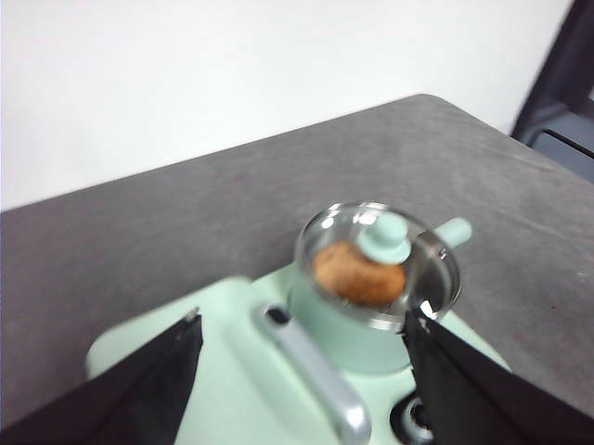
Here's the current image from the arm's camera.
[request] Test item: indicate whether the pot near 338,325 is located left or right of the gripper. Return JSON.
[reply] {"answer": "right"}
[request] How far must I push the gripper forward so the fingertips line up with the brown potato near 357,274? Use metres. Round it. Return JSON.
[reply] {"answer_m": 0.25}
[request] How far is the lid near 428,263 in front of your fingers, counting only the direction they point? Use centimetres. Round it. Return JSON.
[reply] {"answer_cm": 31}
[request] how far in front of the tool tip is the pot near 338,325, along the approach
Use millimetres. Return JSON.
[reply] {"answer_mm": 216}
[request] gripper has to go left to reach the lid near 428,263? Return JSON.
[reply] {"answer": false}
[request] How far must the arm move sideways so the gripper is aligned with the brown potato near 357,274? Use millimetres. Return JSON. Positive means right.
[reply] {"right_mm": 50}
